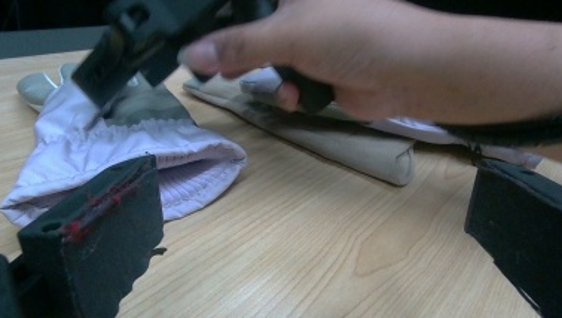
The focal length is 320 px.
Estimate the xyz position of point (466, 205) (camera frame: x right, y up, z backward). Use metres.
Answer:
(0.125, -0.032, -0.215)

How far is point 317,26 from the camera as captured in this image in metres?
0.15

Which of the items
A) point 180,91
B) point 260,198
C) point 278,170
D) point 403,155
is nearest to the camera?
point 260,198

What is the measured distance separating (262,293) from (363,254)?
0.194 ft

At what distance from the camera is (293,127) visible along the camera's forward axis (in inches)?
10.89

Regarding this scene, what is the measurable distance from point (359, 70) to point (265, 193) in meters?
0.10

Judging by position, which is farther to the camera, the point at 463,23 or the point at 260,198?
the point at 260,198

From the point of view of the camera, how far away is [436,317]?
14.4 cm

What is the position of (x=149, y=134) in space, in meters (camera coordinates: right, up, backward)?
(-0.080, 0.015, -0.196)

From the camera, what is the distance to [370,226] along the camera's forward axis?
192 millimetres

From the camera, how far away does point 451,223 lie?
19.9 cm

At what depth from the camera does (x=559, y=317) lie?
0.06m

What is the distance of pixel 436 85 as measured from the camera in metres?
0.15

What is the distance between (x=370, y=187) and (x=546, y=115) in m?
0.11

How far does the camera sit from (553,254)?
0.07 metres

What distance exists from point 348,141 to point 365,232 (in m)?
0.10

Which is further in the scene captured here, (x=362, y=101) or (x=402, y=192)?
(x=402, y=192)

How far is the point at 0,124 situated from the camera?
26.1cm

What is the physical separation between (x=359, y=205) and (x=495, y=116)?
91mm

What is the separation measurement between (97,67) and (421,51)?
0.17 metres

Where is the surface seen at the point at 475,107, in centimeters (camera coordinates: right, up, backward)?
(9.5, 2.5, -15.6)

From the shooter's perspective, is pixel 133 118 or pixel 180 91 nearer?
pixel 133 118

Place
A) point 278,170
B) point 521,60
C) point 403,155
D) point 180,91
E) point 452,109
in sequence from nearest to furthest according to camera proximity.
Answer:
1. point 521,60
2. point 452,109
3. point 278,170
4. point 403,155
5. point 180,91
